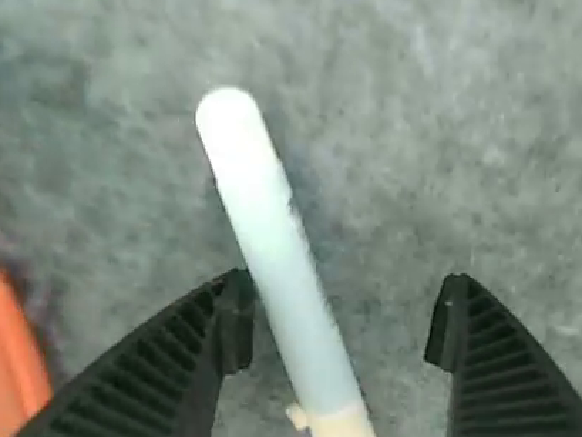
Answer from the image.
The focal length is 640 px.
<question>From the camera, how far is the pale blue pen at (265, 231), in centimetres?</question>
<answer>11.4 centimetres</answer>
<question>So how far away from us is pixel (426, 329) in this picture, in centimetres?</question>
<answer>12.9 centimetres</answer>
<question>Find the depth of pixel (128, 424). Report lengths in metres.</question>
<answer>0.088 metres</answer>
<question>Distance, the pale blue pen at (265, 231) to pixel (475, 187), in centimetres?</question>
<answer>4.1 centimetres</answer>
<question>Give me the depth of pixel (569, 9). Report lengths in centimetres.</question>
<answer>11.1 centimetres</answer>
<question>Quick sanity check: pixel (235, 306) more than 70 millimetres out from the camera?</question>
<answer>yes</answer>
